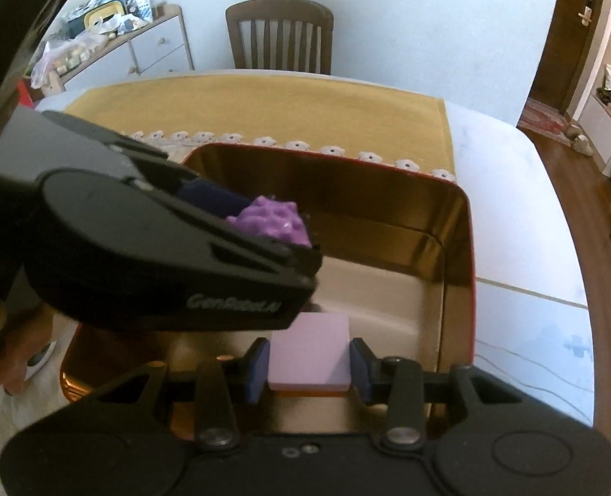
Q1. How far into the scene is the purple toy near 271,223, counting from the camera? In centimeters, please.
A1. 16.6 centimeters

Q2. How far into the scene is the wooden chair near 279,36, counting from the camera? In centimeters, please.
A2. 91.5 centimeters

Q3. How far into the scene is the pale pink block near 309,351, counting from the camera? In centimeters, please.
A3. 13.6 centimeters

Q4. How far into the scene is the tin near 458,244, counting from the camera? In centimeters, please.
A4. 17.1 centimeters

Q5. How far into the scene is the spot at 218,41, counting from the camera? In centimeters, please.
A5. 99.6 centimeters

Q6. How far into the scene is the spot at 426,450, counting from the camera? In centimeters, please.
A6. 4.9 centimeters

